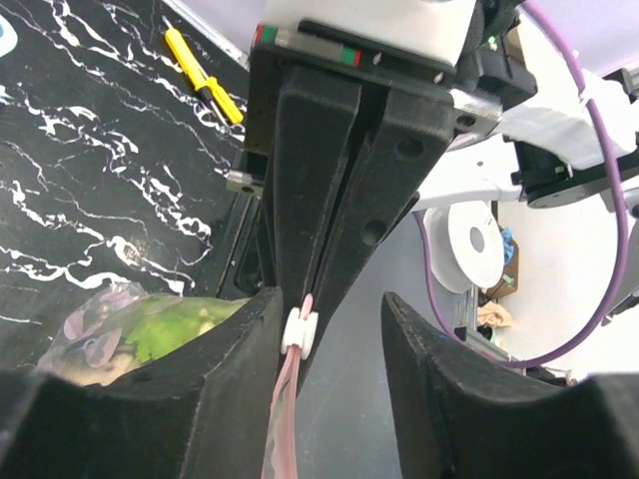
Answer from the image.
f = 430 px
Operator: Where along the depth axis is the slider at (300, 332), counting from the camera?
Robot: 0.155 m
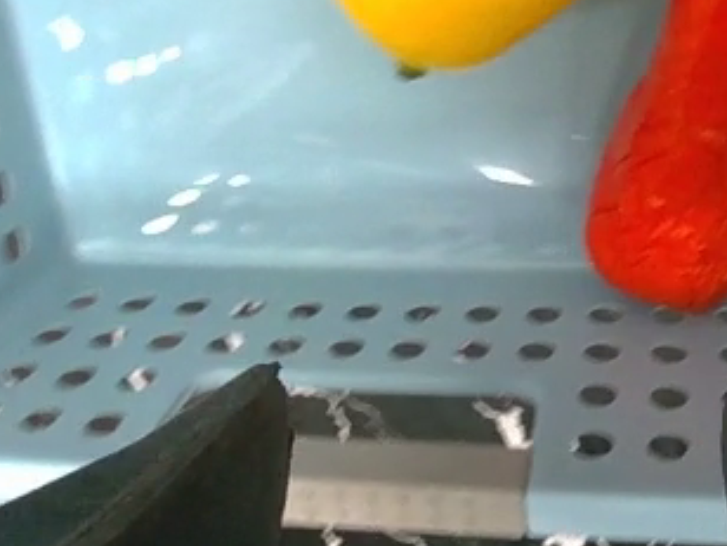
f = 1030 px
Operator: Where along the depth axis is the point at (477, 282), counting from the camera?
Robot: 0.248 m
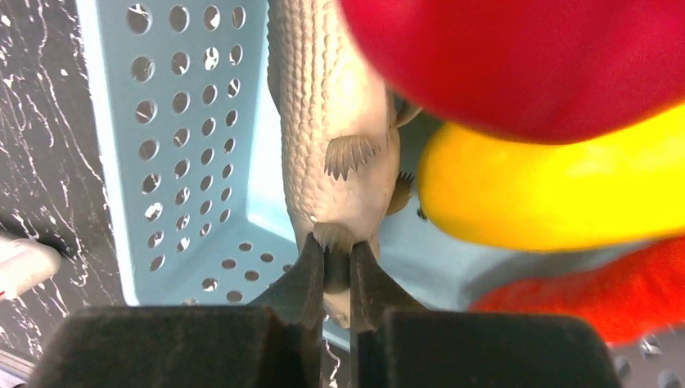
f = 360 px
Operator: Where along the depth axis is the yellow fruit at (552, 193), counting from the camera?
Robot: 0.100 m
